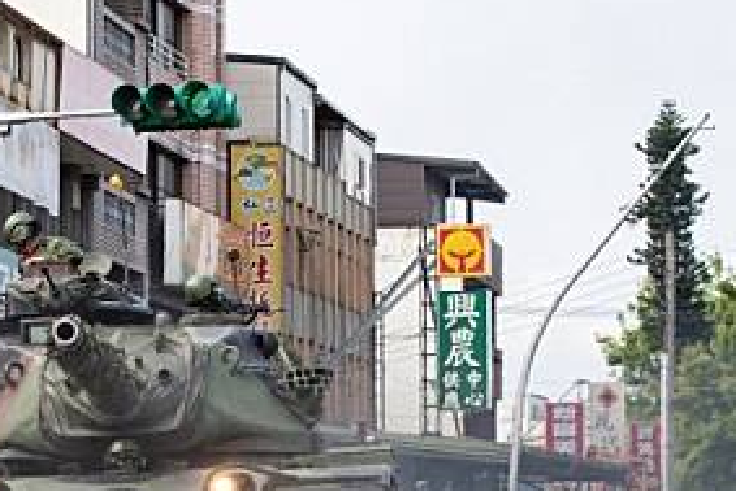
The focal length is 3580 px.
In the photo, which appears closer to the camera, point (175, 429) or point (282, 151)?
point (175, 429)

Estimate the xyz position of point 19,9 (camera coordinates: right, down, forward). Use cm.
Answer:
(-522, -355, 5359)

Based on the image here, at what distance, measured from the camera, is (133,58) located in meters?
57.4

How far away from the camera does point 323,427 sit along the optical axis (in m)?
24.3

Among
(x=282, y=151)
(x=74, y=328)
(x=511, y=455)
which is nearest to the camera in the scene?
(x=74, y=328)

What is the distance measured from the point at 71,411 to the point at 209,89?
7.17 meters

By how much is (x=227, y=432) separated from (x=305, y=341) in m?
53.0

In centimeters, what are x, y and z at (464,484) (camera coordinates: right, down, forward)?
(155, 385, 5769)

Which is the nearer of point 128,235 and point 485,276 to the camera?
point 128,235

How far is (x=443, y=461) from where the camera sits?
53.8 metres

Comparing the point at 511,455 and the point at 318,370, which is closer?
the point at 318,370

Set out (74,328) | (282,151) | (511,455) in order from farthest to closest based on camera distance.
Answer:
(282,151)
(511,455)
(74,328)

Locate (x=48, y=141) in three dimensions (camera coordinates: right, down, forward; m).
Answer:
(-4.44, -1.44, 49.64)

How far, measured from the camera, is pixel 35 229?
2326cm

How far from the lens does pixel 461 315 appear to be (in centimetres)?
7234

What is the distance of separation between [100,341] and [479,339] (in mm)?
50550

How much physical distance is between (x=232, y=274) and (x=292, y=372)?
1632 inches

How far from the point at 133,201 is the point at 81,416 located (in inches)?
1371

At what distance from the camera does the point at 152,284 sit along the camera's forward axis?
5783 centimetres

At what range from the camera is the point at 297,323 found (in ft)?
244

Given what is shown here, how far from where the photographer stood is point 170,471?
72.1 feet

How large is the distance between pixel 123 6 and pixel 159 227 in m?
3.73

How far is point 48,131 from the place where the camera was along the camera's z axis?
4955 cm
